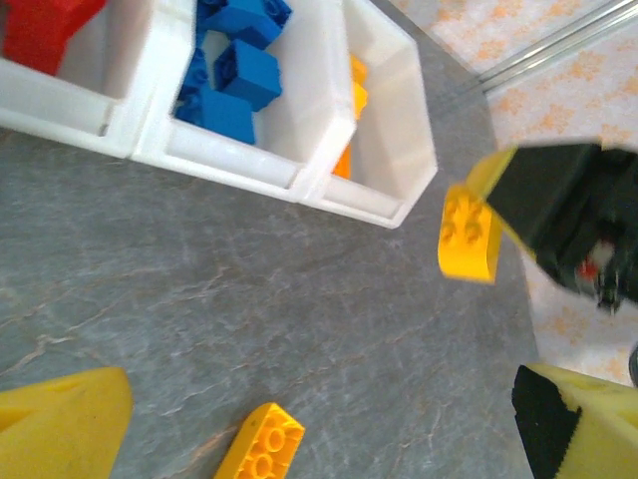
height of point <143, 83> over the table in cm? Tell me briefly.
It's 6.1 cm up.

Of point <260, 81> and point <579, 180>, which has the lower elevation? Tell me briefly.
It's point <260, 81>.

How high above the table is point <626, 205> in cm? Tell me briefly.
Its height is 21.0 cm.

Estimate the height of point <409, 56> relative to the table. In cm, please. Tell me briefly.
Its height is 7.6 cm.

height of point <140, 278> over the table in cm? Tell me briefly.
Its height is 0.0 cm.

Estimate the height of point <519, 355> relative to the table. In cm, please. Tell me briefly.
It's 0.0 cm up.

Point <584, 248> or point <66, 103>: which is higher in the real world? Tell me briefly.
It's point <584, 248>.

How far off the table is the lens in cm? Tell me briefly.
The camera is at 23.1 cm.

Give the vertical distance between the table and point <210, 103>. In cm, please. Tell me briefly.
It's 3.6 cm up.

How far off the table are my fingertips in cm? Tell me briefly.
The drop is 15.8 cm.

